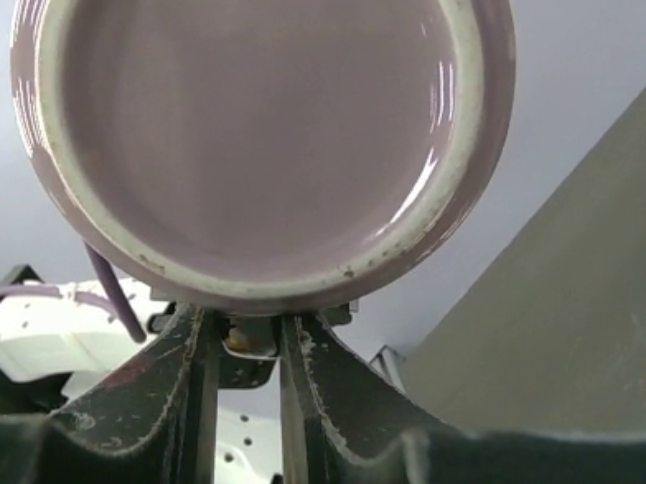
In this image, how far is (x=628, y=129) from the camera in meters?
0.695

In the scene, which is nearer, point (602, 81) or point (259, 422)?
point (259, 422)

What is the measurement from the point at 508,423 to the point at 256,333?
0.503 m

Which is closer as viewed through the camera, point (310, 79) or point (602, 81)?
point (310, 79)

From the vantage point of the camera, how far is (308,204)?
10.9cm

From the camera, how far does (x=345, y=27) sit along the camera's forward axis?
100 mm

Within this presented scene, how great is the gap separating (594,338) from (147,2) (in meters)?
0.536

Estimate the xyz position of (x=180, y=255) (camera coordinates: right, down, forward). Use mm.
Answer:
(-25, 2, 111)

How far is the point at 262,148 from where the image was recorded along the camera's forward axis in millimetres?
106

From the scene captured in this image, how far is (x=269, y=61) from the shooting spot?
10.1 centimetres

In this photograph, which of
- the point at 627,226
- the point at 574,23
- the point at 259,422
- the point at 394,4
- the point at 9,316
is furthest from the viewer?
the point at 574,23

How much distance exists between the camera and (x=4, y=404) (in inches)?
18.92

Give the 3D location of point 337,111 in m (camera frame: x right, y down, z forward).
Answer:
(0.002, -0.021, 0.104)

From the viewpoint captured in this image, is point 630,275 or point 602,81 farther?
point 602,81

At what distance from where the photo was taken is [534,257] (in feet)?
2.290

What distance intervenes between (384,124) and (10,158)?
73.5 cm

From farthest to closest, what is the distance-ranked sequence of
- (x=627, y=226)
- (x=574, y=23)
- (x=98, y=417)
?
(x=574, y=23), (x=627, y=226), (x=98, y=417)

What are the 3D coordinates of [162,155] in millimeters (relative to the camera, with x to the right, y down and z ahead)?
(-27, -15, 107)

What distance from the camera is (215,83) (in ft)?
0.336

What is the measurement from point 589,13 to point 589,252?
0.284 metres

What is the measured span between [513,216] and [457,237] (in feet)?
0.232

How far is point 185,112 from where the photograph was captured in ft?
0.342

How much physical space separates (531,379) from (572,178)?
251 mm
